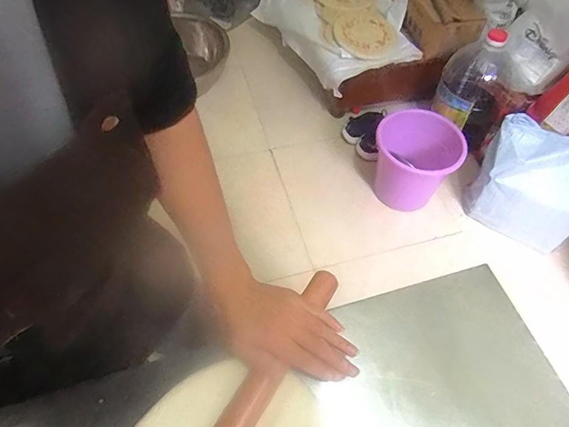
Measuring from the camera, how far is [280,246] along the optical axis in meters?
1.49

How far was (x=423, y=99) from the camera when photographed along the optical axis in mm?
1786

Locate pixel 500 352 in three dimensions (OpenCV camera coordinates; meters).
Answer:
(0.268, 0.172, 0.485)

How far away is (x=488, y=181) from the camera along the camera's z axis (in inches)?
54.78

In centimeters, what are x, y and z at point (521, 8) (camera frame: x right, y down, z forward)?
(90.1, -77.9, 147.7)

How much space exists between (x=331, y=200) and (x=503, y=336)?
3.600 feet

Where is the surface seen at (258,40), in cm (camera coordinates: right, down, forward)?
(-13.7, -92.7, 218.4)

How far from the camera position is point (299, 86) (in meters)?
1.95

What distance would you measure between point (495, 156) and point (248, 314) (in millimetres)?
1218

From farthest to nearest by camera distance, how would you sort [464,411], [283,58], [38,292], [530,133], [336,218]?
1. [283,58]
2. [336,218]
3. [530,133]
4. [464,411]
5. [38,292]

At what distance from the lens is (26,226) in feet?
1.15

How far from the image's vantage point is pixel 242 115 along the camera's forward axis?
1814 millimetres

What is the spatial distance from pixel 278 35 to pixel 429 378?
1996 mm

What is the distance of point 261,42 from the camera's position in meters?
2.17

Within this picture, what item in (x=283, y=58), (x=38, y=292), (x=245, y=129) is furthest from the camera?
(x=283, y=58)

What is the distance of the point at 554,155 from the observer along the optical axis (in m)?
1.24

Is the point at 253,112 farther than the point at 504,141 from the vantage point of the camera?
Yes

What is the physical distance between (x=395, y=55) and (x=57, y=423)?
1572 mm

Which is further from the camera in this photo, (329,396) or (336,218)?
(336,218)

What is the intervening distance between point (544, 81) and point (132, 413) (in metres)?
1.66

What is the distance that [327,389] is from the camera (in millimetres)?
474

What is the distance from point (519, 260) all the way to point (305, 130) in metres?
1.02

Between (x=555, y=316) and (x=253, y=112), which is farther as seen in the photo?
(x=253, y=112)
